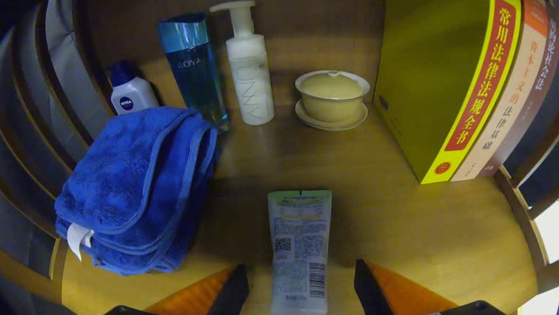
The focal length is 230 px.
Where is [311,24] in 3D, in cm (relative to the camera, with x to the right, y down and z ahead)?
(3.3, -18.4, 23.8)

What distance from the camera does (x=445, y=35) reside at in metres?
0.131

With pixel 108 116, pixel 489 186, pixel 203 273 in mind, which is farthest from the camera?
pixel 108 116

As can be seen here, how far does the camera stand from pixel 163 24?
0.174 m

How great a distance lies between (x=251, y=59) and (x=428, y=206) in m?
0.258

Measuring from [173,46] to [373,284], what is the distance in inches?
11.05

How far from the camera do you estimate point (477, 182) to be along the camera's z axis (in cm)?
20.5

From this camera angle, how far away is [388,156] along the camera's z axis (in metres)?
0.249

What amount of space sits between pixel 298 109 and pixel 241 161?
11.1 cm

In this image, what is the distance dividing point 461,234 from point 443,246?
0.095ft

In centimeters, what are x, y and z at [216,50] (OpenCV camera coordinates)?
(-8.0, -15.4, 25.9)

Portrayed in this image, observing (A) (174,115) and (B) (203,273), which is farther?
(A) (174,115)

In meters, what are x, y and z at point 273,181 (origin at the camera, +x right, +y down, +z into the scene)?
(-0.006, 0.028, 0.237)

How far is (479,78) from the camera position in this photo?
0.113 metres

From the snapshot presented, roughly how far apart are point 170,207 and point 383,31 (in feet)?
1.042

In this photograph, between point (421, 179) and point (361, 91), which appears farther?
point (361, 91)

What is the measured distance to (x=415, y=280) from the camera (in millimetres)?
141

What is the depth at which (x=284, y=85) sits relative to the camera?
0.310 metres

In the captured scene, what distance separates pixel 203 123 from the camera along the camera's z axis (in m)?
0.207

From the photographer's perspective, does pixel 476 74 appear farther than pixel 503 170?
No

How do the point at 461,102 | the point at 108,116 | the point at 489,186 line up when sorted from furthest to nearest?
the point at 108,116, the point at 489,186, the point at 461,102

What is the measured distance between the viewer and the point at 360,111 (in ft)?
0.946

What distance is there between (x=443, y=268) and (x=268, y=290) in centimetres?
15.2
